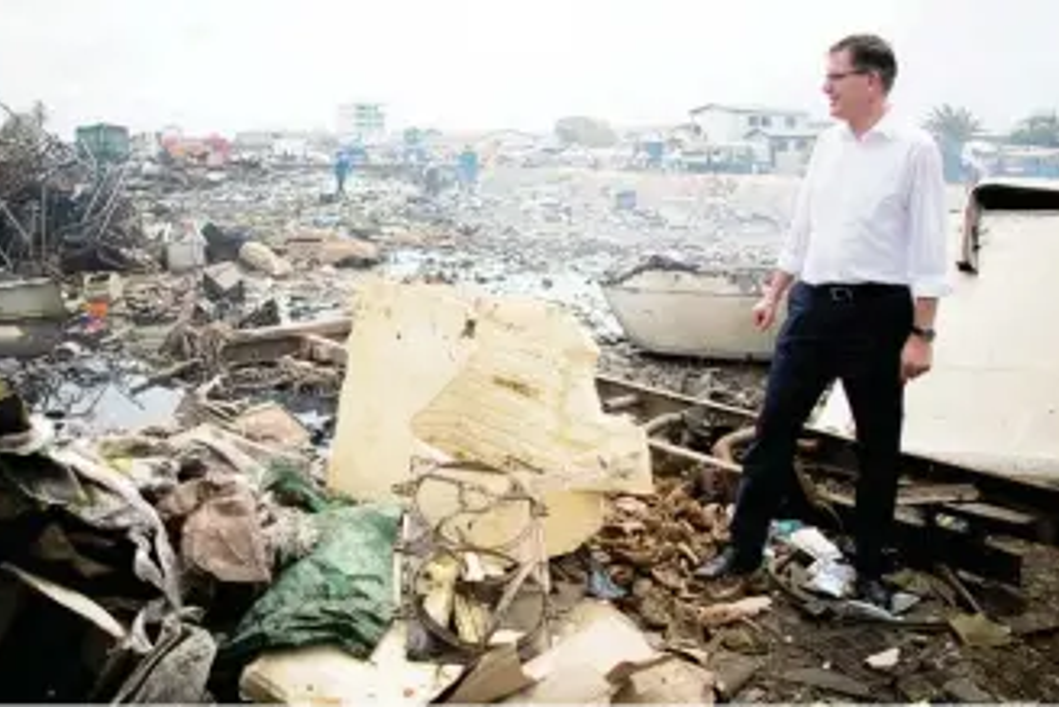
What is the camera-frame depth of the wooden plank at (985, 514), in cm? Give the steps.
Opposite edges: (946, 503), (1032, 524)
Physical span parallel to the image plane ~ 38.2 cm
Apparent span = sqrt((1032 - 946)**2 + (524 - 503)**2) = 89 px
Focal length ~ 880 px
Depth = focal length * physical span / apparent span = 880 * 38.2 / 89 = 377.7 cm
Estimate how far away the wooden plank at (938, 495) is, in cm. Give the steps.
Opposite edges: (896, 496), (979, 492)
Physical span parallel to the image plane ~ 37.2 cm
Apparent span = sqrt((979 - 896)**2 + (496 - 492)**2) = 83 px
Depth = focal length * physical span / apparent span = 880 * 37.2 / 83 = 394.4 cm
